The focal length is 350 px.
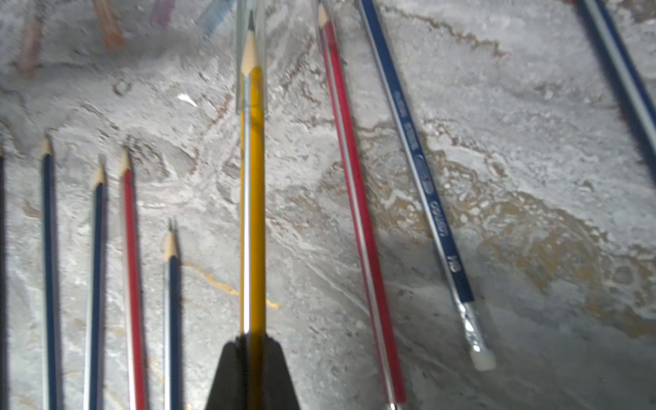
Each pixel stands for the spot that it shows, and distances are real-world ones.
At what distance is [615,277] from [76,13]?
12.55 inches

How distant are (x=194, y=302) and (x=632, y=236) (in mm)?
167

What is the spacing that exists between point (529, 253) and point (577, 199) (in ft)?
0.079

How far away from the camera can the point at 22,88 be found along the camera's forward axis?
0.701 ft

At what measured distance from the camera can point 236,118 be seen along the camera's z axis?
6.89 inches

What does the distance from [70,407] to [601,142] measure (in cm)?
25.3

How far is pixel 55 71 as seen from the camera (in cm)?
20.9

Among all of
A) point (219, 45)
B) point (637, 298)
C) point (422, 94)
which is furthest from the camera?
point (219, 45)

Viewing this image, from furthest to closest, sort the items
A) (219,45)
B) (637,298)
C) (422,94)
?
(219,45), (422,94), (637,298)

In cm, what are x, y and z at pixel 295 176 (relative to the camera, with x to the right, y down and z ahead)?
(-1.6, -1.3, 16.4)

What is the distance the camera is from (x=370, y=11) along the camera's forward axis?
163 mm

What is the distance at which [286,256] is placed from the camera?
6.26 inches

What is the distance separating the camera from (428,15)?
0.540 ft

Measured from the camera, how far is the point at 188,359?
0.160m

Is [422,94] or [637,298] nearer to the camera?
[637,298]

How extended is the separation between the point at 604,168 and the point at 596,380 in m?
0.064

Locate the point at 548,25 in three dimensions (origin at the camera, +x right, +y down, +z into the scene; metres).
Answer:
(0.086, -0.068, 0.154)

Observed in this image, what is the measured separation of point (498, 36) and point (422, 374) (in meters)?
0.129

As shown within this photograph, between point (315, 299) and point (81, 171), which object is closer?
point (315, 299)

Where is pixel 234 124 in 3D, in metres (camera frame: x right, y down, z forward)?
(-0.049, -0.039, 0.175)

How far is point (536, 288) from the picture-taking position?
0.142 meters

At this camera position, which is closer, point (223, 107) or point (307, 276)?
point (307, 276)

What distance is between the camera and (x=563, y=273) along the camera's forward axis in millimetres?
141
